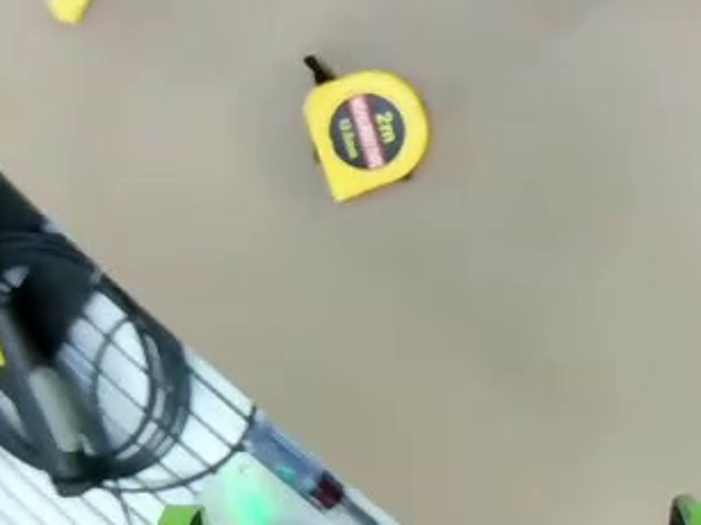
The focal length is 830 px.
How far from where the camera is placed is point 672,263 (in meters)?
0.415

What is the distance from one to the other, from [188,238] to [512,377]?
0.651 ft

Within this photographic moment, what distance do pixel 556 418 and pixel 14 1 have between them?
40.3cm

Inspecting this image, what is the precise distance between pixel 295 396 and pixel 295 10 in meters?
0.216

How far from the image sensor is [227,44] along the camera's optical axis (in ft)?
1.444

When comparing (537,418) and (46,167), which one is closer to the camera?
(537,418)

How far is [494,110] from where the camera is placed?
418mm

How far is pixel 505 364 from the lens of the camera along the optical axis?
447mm

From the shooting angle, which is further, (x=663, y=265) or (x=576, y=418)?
(x=576, y=418)

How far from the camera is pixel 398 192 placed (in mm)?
438

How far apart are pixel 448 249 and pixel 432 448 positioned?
0.117 metres

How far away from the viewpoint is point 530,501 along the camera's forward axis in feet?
1.518

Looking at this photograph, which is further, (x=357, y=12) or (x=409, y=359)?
(x=409, y=359)

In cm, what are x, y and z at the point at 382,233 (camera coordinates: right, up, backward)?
(1.7, 1.5, -44.5)

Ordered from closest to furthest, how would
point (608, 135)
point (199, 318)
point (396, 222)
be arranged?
1. point (608, 135)
2. point (396, 222)
3. point (199, 318)

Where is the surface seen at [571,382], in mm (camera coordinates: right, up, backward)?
(121, -66, -442)

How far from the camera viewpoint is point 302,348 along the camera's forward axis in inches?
18.48

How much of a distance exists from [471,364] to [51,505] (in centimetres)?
46.6

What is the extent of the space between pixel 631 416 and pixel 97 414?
441 millimetres

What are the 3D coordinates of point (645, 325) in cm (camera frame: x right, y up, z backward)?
(15.7, -3.4, -42.6)

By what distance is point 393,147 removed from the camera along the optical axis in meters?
0.412

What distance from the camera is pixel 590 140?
0.411 m

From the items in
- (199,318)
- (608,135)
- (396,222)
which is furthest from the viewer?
(199,318)
